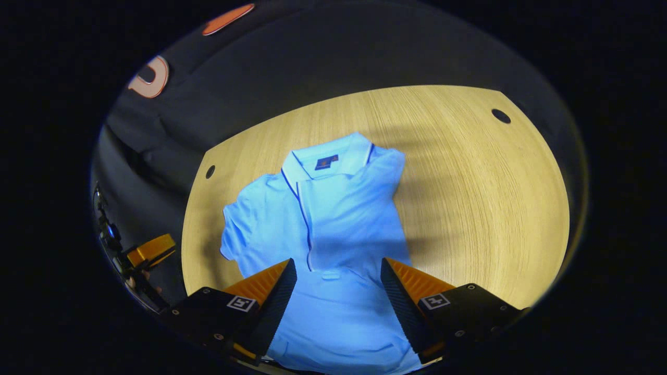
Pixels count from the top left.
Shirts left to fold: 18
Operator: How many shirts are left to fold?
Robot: 18 shirts
Operator: Depth reading at the light blue polo shirt at x=323, y=219?
Robot: ~22.9 cm
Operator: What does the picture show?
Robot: A light blue polo shirt lies on a light wooden table, with the two jaws of a gripper reaching over it.
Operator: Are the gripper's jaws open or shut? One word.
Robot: Open
Operator: Report the depth value at the wooden table at x=469, y=172.
Robot: ~19.1 cm
